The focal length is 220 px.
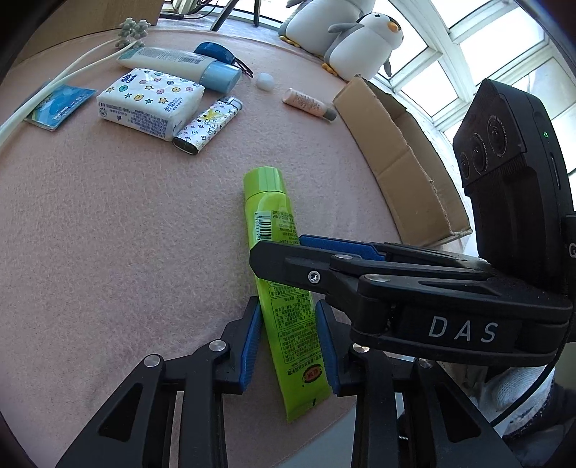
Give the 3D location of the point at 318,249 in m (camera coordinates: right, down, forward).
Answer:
(0.012, 0.002, 0.091)

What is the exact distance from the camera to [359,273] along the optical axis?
0.231 feet

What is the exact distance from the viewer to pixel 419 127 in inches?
12.76

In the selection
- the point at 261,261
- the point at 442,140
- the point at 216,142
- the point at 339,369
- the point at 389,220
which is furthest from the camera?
the point at 442,140

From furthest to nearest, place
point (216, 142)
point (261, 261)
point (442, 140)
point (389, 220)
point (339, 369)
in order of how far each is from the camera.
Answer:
point (442, 140) > point (389, 220) > point (216, 142) > point (261, 261) > point (339, 369)

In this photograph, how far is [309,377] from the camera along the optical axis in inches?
4.36

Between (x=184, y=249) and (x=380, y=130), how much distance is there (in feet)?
0.822

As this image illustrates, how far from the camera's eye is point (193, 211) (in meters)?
0.127

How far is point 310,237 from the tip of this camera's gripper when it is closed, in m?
0.044

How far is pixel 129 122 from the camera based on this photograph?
0.367 feet

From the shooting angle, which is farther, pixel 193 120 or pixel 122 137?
pixel 193 120

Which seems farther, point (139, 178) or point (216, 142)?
point (216, 142)

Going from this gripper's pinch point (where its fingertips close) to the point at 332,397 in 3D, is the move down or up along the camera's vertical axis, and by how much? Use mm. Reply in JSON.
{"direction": "down", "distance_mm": 72}

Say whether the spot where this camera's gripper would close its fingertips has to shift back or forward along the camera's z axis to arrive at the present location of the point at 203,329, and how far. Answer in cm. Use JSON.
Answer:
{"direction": "back", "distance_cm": 2.5}

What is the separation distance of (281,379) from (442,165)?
0.402m

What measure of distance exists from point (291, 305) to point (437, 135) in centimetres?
141.9

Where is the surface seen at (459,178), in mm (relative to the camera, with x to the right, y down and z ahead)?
(853, -334, 830)

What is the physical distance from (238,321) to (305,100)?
24.4 cm

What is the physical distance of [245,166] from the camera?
0.160 metres

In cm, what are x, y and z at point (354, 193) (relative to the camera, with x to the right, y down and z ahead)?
(6.8, -5.5, 22.0)

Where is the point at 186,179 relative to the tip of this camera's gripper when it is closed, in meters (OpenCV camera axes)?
(-0.068, -0.079, 0.001)

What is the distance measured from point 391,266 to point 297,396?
0.302 ft

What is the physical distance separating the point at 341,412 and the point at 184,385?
0.124 metres

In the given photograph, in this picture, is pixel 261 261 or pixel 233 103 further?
pixel 233 103

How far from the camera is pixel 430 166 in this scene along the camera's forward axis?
32.2 cm

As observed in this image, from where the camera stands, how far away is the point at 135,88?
10.0 cm

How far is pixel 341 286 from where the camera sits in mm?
70
